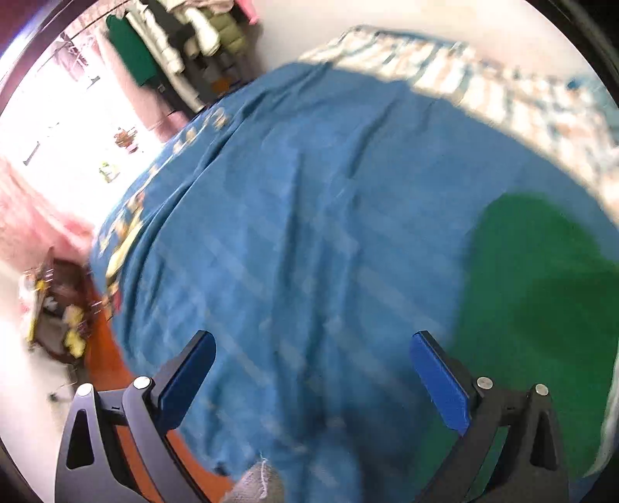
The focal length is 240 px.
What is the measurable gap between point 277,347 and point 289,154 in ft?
0.97

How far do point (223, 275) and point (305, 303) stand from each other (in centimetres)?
11.2

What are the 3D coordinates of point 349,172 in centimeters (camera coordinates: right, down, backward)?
(5.4, -12.4, -31.0)

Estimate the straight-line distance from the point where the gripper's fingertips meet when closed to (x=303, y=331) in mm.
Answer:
102

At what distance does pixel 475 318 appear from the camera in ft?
0.63

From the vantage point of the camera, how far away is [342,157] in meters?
0.33

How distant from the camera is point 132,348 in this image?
0.27 metres

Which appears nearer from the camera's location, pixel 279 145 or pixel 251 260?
pixel 251 260

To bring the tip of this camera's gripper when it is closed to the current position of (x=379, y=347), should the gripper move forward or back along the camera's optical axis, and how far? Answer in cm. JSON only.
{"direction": "forward", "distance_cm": 7.9}

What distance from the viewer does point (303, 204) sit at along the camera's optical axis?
30.2 cm

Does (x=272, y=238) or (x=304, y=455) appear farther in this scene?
(x=272, y=238)

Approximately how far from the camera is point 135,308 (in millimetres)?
290

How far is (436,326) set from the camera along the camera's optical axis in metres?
0.21

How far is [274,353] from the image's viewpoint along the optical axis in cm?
21.9

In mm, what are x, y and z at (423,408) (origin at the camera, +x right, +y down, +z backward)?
(104, 134, -171)

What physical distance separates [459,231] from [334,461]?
0.28 meters

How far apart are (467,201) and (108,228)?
2.281 ft

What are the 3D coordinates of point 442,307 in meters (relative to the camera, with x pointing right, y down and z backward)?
(0.134, 0.046, -0.213)

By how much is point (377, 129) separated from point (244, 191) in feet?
0.81

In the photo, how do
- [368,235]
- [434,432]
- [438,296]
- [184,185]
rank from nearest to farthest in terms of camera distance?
[434,432], [438,296], [368,235], [184,185]

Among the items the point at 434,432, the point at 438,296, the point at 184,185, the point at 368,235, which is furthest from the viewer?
the point at 184,185

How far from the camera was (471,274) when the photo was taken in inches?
8.38

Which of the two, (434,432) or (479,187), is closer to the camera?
(434,432)

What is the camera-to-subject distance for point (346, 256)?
0.26 meters

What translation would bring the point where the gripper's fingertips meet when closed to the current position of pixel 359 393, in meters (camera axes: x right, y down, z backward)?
(0.046, 0.085, -0.061)

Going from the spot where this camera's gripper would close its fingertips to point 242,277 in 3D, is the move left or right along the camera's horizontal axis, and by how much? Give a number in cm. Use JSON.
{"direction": "left", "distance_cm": 8.0}

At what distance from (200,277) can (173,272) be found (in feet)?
0.18
